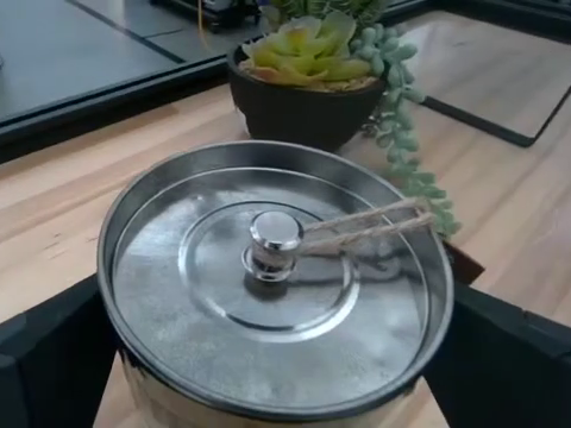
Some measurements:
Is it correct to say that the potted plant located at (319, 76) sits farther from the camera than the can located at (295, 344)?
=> yes
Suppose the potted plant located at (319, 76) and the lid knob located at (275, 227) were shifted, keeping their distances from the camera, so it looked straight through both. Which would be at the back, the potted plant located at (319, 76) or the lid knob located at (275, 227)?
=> the potted plant
